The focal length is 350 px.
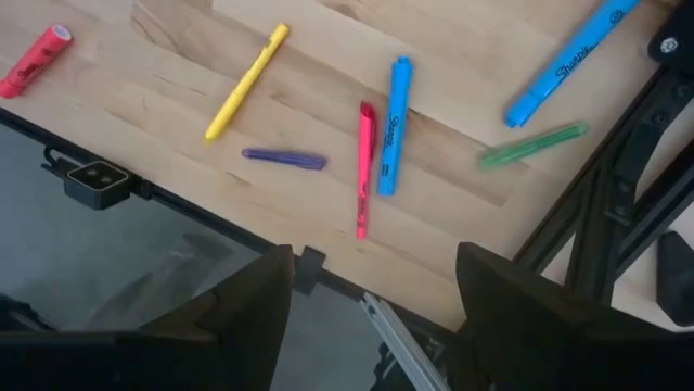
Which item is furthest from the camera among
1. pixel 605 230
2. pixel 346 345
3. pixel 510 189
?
pixel 346 345

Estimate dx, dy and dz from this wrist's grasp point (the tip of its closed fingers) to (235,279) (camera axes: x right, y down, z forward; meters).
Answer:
(-0.035, 0.000, -0.030)

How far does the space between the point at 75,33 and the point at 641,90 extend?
1.705 ft

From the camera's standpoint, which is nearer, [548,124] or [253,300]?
[253,300]

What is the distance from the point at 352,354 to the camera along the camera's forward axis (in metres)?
0.472

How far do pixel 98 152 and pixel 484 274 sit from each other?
45.9cm

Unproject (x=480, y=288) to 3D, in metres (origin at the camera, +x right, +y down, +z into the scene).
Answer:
(0.035, 0.023, 0.090)

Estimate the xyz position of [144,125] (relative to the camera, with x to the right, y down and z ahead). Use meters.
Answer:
(-0.216, -0.079, 0.379)

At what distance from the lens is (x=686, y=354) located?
0.043 m

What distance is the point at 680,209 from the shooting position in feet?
0.890

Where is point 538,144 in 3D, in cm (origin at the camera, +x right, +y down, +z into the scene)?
(16.3, -4.5, 29.3)

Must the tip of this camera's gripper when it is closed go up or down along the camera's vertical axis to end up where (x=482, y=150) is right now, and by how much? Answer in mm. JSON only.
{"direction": "up", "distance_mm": 61}

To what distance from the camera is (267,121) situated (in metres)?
0.345

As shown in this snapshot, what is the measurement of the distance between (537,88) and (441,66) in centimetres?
7.6

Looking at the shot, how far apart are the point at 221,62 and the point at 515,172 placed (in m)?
0.290

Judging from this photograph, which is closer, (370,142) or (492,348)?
(492,348)

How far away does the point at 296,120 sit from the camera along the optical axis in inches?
13.31

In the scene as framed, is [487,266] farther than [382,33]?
No

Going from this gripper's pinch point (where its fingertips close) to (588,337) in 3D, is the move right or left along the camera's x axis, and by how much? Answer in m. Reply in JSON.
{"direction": "right", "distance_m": 0.029}

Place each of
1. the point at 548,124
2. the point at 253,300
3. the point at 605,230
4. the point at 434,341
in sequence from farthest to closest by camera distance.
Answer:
the point at 434,341, the point at 548,124, the point at 605,230, the point at 253,300

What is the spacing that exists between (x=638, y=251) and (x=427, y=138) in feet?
0.645

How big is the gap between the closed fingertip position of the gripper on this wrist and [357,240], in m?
0.265

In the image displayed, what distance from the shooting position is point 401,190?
34.1 centimetres

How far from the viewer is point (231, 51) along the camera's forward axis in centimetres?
32.8

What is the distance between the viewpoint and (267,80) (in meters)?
0.330

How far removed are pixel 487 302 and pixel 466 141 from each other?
0.247m

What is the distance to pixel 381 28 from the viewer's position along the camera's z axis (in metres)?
0.292
